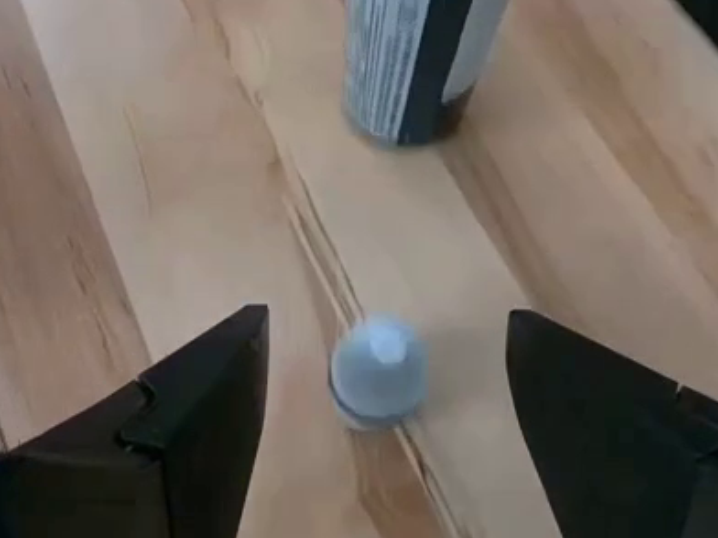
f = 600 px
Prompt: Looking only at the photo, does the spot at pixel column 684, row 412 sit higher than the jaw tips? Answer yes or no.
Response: No

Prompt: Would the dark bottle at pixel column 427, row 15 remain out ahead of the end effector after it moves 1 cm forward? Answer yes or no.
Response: Yes

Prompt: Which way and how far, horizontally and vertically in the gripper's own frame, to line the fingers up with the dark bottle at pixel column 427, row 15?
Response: 0.6 cm right, then 5.6 cm up

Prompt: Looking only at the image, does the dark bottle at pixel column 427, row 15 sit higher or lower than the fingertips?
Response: Higher

